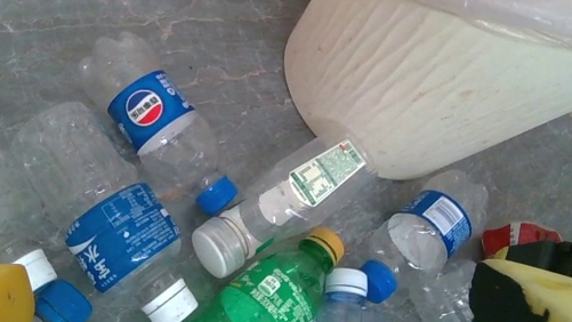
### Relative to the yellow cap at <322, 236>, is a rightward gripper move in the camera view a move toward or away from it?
Toward

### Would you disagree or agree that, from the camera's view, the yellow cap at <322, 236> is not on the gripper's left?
Agree

